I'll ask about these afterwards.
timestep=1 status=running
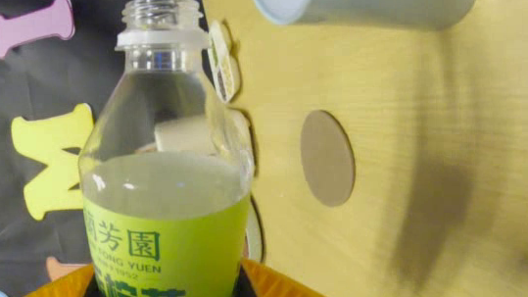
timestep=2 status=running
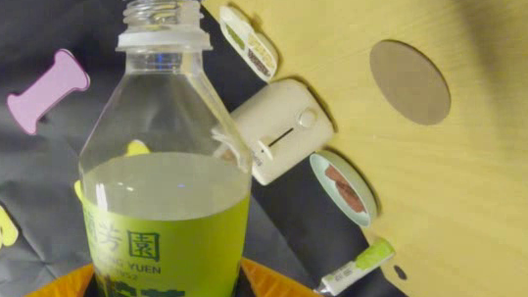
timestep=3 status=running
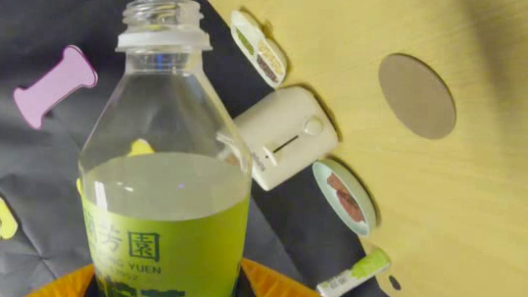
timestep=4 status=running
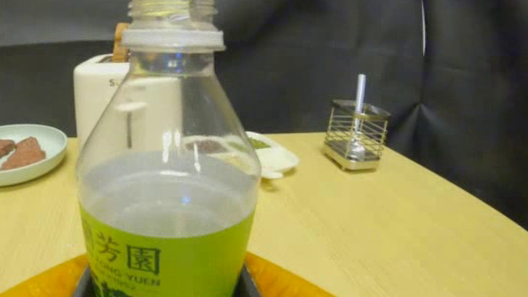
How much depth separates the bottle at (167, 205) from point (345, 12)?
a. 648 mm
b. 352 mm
a
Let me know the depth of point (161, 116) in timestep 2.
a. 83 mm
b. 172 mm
a
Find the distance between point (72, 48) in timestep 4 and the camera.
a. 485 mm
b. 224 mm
a
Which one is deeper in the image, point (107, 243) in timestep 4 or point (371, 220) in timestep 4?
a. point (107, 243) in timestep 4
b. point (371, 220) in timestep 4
b
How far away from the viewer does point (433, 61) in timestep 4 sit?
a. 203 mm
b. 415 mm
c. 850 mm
c
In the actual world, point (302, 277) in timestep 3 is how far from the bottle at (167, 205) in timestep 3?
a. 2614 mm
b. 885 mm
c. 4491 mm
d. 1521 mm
b
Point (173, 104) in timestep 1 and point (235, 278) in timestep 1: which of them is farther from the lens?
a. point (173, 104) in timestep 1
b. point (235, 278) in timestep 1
b
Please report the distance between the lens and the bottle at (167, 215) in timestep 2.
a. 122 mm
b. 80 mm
b
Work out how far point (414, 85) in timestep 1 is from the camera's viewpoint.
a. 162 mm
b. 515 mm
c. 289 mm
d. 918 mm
a
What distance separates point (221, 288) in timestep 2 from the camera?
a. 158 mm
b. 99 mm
b
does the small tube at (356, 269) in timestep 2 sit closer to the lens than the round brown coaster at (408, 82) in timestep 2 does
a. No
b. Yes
a
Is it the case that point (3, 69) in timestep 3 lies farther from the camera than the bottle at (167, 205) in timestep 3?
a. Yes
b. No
a
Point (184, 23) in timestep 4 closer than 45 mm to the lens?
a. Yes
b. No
b
